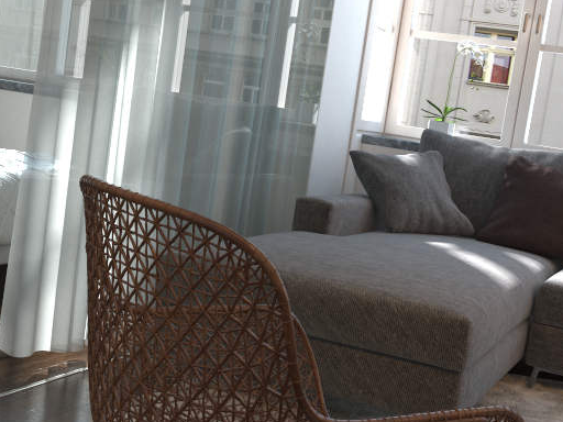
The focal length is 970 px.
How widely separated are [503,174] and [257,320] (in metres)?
3.15

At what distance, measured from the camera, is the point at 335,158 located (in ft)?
15.3

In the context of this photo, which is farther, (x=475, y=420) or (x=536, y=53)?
(x=536, y=53)

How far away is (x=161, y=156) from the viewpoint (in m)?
3.20

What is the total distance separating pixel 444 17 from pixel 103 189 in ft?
209

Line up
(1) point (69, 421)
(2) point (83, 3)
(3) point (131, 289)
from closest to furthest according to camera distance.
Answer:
(1) point (69, 421)
(2) point (83, 3)
(3) point (131, 289)

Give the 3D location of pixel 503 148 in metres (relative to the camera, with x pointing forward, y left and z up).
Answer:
(4.40, -1.01, 0.28)

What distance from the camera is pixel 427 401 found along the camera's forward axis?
2594 millimetres

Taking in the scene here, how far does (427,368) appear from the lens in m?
2.60

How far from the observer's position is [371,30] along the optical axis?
4.75m

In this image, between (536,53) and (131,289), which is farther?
(536,53)

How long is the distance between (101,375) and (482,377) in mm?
1490

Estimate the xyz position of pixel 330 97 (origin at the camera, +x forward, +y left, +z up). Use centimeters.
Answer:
(445, -22, 52)

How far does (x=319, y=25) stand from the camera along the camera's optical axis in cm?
420

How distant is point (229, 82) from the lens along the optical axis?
3541 millimetres

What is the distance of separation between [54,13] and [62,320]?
874 mm

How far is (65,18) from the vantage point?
104 inches

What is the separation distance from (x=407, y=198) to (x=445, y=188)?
30cm

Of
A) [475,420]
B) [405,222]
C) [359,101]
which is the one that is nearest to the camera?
[475,420]

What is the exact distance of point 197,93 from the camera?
3.35 metres

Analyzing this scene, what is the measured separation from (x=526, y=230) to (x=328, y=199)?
2.93 feet

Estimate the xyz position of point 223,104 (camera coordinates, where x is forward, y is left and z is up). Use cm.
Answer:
(353, 21, 38)

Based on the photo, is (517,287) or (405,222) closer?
(517,287)
